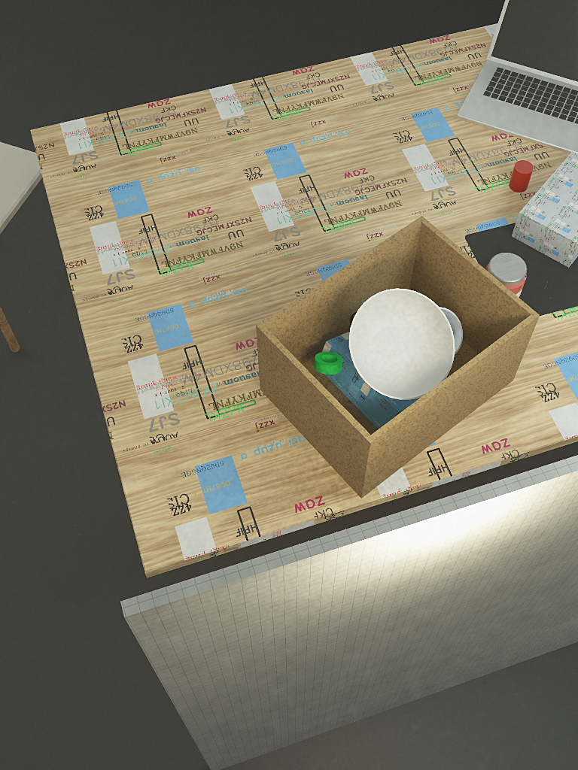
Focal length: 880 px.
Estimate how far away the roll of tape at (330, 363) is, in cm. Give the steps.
True size ~ 5.2 cm
Edge pixels: (314, 363), (342, 363)
Apparent size = 342 - 314 = 28 px
Distance = focal length * true size / apparent size = 880 * 5.2 / 28 = 163.4 cm
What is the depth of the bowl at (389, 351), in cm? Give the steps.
True size ~ 19.1 cm
Edge pixels: (359, 374), (442, 312)
Apparent size = sqrt((442 - 359)**2 + (374 - 312)**2) = 104 px
Distance = focal length * true size / apparent size = 880 * 19.1 / 104 = 161.6 cm
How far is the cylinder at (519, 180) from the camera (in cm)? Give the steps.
True size ~ 7.0 cm
Edge pixels: (516, 192), (525, 161)
Apparent size = sqrt((525 - 516)**2 + (192 - 161)**2) = 32 px
Distance = focal length * true size / apparent size = 880 * 7.0 / 32 = 192.5 cm
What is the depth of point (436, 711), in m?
2.216
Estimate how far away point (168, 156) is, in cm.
205.9
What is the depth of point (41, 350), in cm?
278.4
